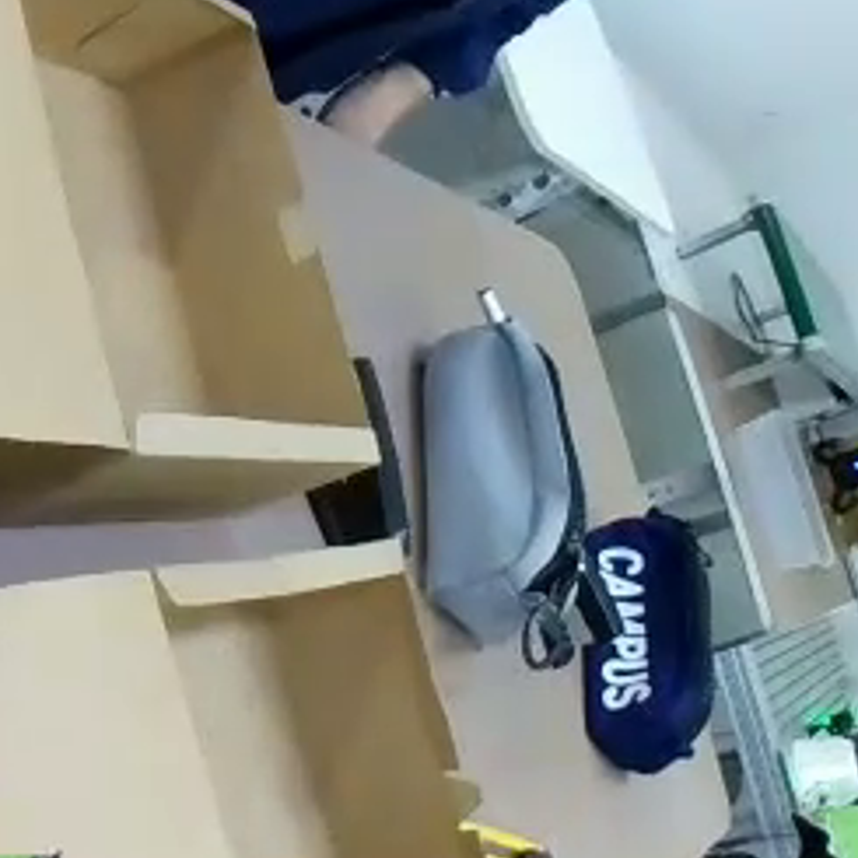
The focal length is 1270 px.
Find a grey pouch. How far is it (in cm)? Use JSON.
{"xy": [499, 516], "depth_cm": 75.3}
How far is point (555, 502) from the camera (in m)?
0.77
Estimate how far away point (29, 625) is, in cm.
36.4
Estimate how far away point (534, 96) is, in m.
1.40
